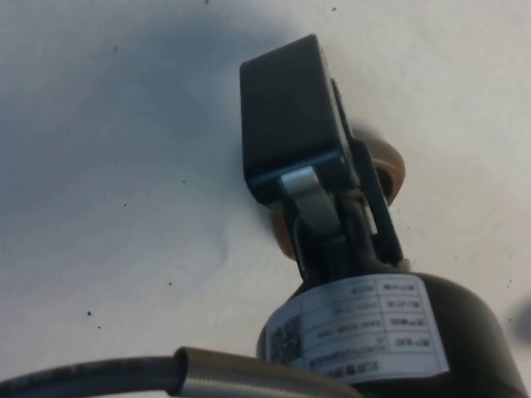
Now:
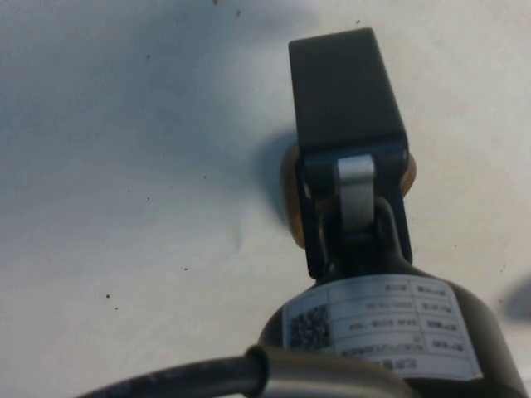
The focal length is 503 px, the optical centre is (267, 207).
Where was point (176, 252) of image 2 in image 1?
[160, 264]
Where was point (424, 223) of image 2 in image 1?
[420, 232]
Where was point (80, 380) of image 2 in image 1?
out of view
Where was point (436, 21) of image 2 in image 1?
[415, 10]
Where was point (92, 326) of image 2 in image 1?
[77, 345]
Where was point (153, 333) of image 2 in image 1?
[142, 354]
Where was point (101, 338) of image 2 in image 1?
[87, 359]
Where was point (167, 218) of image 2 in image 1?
[148, 226]
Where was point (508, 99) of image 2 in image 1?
[499, 95]
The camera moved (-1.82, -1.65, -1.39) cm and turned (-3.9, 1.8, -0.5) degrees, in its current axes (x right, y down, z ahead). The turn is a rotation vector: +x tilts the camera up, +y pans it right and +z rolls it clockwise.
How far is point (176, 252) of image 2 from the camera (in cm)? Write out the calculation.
Match in image 1: (160, 264)
Lens distortion: small
Corrected for the turn = (160, 264) rotated by (3.9, -1.8, 0.5) degrees = (144, 229)
Disparity in x = 144 - 176 = -32 px
Pixels from centre = 144 - 267 = -123 px
Depth = (focal length * move right - pixels from centre * move ahead) / disparity = (503 * (-1.82) - (-123) * (-1.39)) / (-32) = (-915.46 - 170.97) / (-32) = -1086.43 / (-32) = 34.0 cm
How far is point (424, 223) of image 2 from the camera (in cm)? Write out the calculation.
Match in image 1: (420, 232)
Lens distortion: small
Corrected for the turn = (420, 232) rotated by (3.9, -1.8, 0.5) degrees = (403, 199)
Disparity in y = 199 - 223 = -24 px
Pixels from centre = 199 - 207 = -8 px
Depth = (focal length * move down - pixels from centre * move ahead) / disparity = (503 * (-1.65) - (-8) * (-1.39)) / (-24) = (-829.95 - 11.12) / (-24) = -841.07 / (-24) = 35.0 cm
